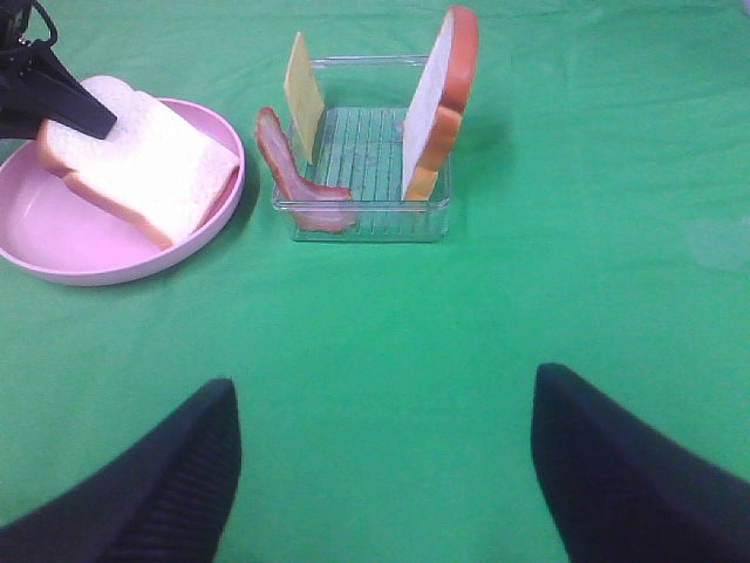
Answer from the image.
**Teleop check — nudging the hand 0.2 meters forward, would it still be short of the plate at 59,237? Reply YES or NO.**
YES

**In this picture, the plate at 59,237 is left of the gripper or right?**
The lateral correction needed for the plate at 59,237 is to the left.

